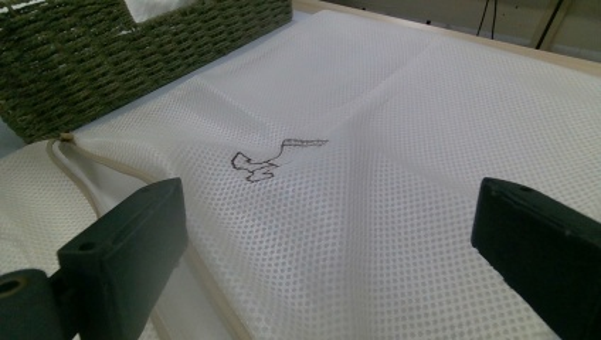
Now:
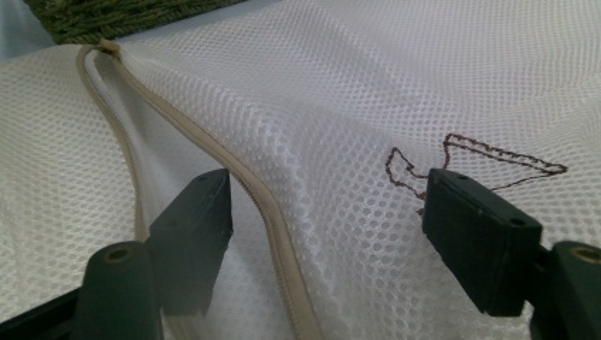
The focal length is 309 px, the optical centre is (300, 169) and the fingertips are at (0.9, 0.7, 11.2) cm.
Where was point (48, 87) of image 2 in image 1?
[29, 170]
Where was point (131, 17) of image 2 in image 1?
[79, 116]
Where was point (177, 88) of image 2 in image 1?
[113, 149]
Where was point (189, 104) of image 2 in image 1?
[119, 155]
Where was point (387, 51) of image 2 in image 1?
[248, 101]
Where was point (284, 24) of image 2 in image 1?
[183, 98]
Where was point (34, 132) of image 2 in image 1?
[25, 198]
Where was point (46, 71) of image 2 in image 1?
[25, 161]
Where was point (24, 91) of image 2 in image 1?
[13, 176]
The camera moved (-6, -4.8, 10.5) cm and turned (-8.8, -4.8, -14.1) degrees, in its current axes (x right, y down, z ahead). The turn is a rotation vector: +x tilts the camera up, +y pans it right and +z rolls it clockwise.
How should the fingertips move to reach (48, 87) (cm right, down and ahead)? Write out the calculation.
Match in image 1: (29, 170)
Lens distortion: small
With the camera's turn undone = (29, 170) rotated by (8.8, 4.8, 14.1) degrees = (78, 63)
Shift in x = 78 - 48 = 30 px
Pixels from centre = 78 - 300 = -222 px
Depth = (focal length * move right - pixels from centre * move ahead) / shift = (309 * (-6) - (-222) * 10.5) / 30 = (-1854 - (-2331)) / 30 = 477 / 30 = 15.9 cm
Right of the camera = (x - centre x) * depth / focal length = (48 - 300) * 15.9 / 309 = -13.0 cm
Down from the camera = (y - centre y) * depth / focal length = (87 - 169) * 15.9 / 309 = -4.2 cm
From the fingertips = (right, down, depth) - fingertips = (-13.0, -4.2, 15.9) - (0.9, 0.7, 11.2) = (-13.9, -4.9, 4.7) cm
Is that point where the fingertips would close? no
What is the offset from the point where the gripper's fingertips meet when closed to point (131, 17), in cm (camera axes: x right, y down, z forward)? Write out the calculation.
Match in image 1: (79, 116)
Lens distortion: small
With the camera's turn undone = (79, 116) rotated by (8.8, 4.8, 14.1) degrees = (131, 20)
Shift in y = 20 - 17 = 3 px, too small to triangulate
Depth: about 21.7 cm
Right of the camera: about -12.0 cm
Down from the camera: about -10.8 cm
From the fingertips = (right, down, depth) - fingertips = (-12.0, -10.8, 21.7) - (0.9, 0.7, 11.2) = (-12.9, -11.5, 10.5) cm
Is that point where the fingertips would close? no
